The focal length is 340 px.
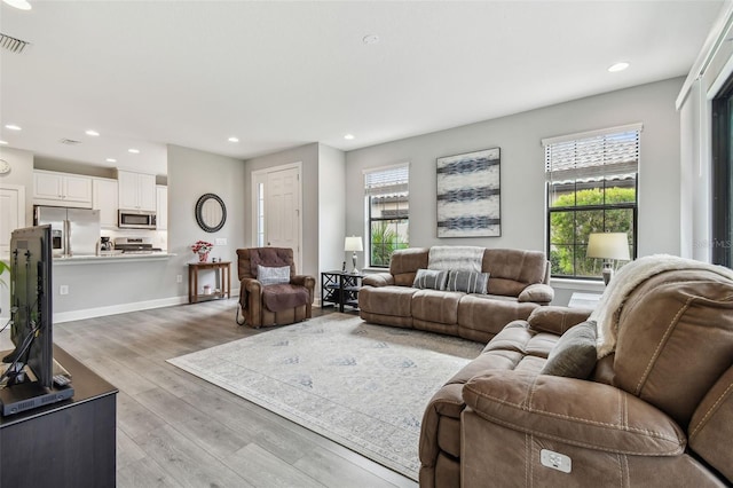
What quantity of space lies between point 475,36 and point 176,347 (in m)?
3.87

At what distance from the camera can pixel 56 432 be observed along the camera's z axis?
40.7 inches

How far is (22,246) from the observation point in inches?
47.6

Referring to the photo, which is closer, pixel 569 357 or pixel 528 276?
pixel 569 357

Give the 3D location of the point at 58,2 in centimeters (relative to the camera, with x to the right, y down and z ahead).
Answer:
(-196, -154, 219)

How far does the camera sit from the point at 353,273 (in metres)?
5.14

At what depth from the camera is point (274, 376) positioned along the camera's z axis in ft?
8.85

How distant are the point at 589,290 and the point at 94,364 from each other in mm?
4943

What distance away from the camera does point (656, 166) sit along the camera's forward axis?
3434 millimetres

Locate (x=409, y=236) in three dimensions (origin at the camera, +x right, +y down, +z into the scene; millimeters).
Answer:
(660, -114, 5266)

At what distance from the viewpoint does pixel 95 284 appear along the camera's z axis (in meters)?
4.87

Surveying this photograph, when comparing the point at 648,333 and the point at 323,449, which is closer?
the point at 648,333

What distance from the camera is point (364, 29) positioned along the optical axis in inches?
98.5

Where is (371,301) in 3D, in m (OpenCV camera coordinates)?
(0.06, 0.72, 4.27)

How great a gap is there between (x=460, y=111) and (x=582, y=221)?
191 cm

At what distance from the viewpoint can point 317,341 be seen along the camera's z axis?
3609mm

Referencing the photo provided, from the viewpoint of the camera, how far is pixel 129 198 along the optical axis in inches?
286

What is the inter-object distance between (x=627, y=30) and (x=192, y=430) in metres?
3.99

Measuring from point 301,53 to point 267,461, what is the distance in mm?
2859

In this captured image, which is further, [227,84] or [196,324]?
[196,324]

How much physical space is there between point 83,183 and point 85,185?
4cm

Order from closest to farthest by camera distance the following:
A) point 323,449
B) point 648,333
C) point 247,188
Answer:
point 648,333, point 323,449, point 247,188

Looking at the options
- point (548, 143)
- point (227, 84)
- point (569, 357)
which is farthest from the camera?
point (548, 143)
